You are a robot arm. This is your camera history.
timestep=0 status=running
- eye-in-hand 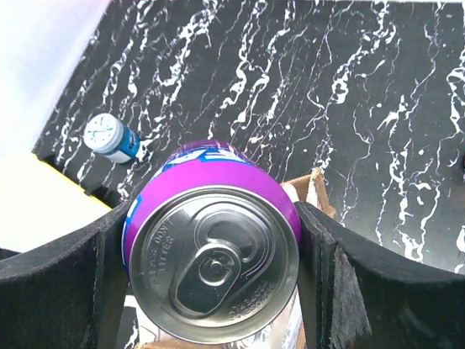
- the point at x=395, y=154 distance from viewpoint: 0.448 metres
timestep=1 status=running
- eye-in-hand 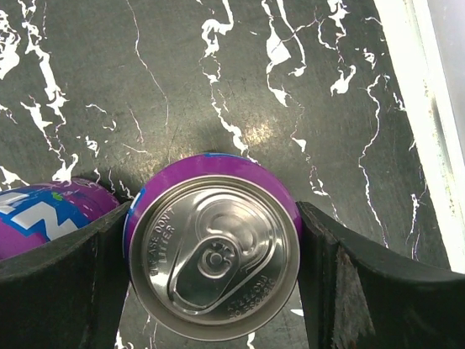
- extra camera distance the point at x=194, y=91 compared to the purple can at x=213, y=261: 0.104 metres
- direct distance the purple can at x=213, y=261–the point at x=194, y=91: 0.133 metres
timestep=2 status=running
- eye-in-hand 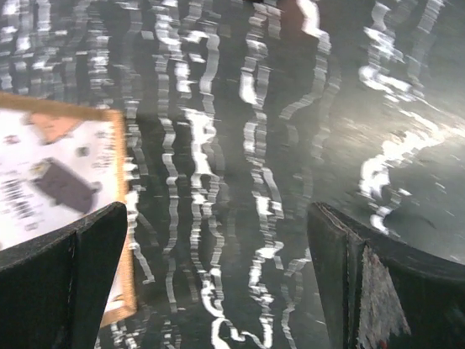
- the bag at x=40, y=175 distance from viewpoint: 0.279 metres
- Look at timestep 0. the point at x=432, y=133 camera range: 0.443 metres
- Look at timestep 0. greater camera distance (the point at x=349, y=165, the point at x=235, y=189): the point at x=349, y=165
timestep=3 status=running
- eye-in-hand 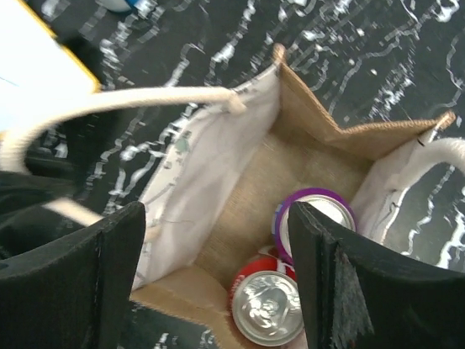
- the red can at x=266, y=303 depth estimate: 0.241 metres
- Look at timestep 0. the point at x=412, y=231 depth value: 0.411 metres
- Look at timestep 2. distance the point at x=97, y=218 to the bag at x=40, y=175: 0.199 metres
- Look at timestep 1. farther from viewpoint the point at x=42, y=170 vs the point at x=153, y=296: the point at x=42, y=170
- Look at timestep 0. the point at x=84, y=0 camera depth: 0.711 metres
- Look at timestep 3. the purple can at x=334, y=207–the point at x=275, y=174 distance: 0.124 metres
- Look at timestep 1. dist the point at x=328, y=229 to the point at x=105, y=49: 0.179 metres
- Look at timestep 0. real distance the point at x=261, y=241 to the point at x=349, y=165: 0.387 metres
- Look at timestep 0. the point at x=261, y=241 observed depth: 0.111 metres
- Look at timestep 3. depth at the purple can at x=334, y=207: 0.243 metres
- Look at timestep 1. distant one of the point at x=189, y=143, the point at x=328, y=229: the point at x=189, y=143
